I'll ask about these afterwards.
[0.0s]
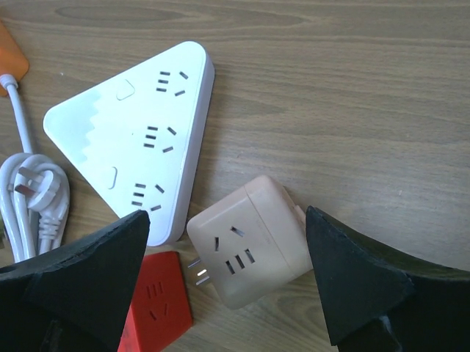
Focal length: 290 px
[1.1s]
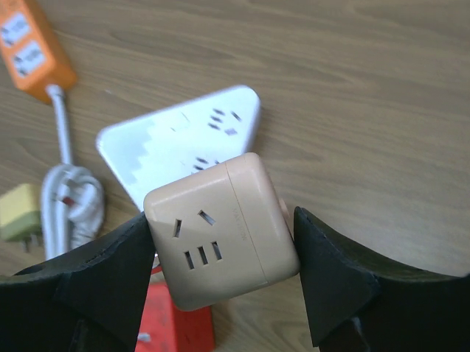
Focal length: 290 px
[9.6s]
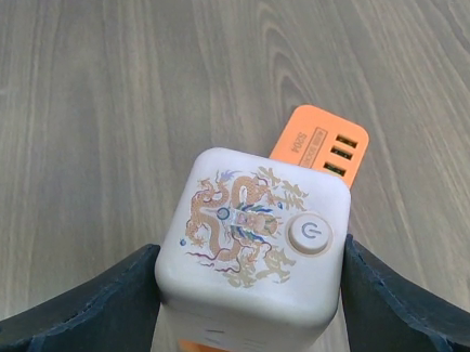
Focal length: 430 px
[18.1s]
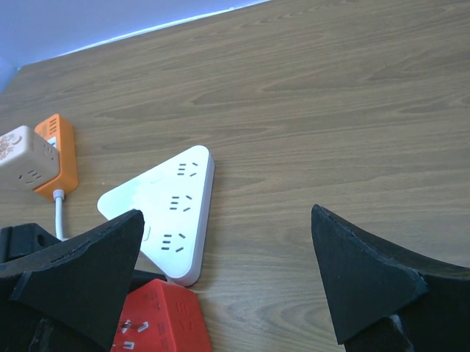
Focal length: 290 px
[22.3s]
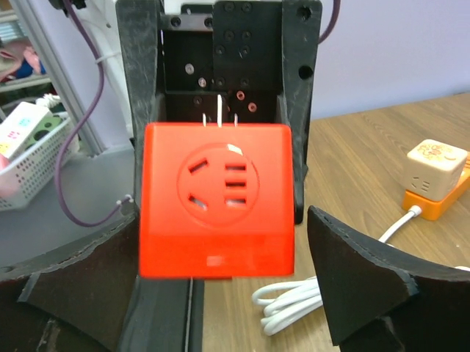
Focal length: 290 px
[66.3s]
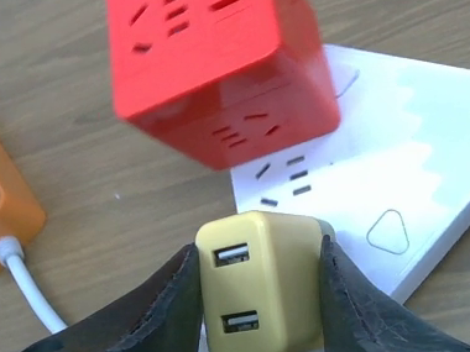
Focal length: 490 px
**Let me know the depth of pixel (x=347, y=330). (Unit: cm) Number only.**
8.4

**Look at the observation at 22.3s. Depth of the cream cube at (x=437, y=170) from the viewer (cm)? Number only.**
36.2

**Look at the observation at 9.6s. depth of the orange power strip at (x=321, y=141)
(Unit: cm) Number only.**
24.8

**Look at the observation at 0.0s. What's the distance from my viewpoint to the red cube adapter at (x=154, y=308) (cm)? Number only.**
17.9

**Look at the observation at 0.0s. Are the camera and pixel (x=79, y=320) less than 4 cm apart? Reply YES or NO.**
NO

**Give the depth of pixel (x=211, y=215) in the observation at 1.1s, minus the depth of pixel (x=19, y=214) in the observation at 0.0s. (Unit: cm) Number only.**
-10.1

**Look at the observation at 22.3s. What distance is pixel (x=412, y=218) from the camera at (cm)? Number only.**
40.3

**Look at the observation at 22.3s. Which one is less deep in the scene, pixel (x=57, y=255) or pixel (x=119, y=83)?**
pixel (x=57, y=255)

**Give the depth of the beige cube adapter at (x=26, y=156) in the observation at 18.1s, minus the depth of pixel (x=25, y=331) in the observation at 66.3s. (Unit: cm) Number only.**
10.8

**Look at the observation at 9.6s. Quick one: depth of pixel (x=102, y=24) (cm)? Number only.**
32.7

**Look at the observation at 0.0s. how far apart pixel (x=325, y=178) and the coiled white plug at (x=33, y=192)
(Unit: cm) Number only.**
22.6

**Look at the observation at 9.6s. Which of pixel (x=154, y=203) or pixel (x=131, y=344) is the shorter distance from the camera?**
pixel (x=131, y=344)

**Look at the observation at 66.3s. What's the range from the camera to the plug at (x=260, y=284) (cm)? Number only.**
13.3

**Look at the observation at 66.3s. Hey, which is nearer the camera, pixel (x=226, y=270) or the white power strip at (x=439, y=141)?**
pixel (x=226, y=270)

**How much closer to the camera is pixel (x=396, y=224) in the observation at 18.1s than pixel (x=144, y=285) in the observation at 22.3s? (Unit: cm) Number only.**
14.3

